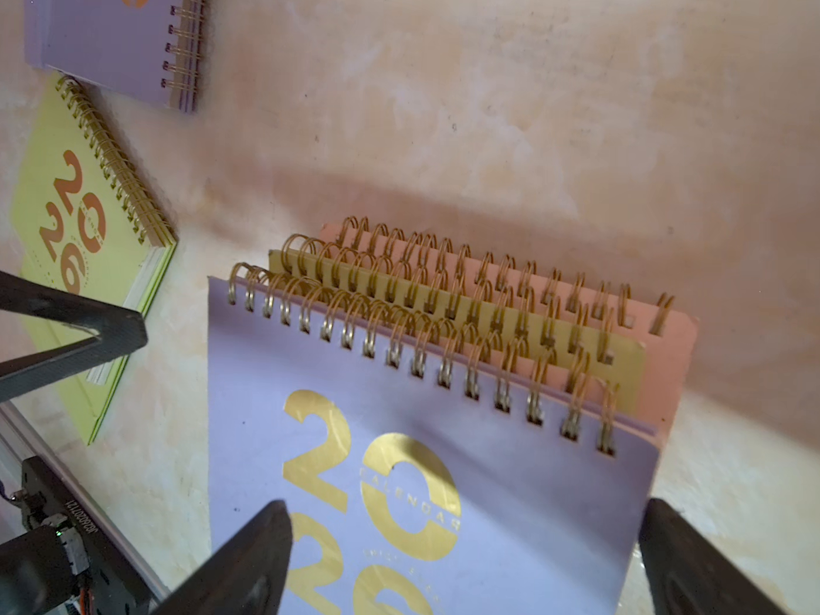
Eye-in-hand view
Q: how much left or right till im lined up with the lilac cover near [523, 588]
A: 0.016 m to the right
Q: From the camera, how far is the lilac cover near [523, 588]?
A: 0.104 m
Q: In the wrist cam view, is the lilac cover near [523, 588] up or down from where the gripper points, and by how much?
A: 0.022 m down
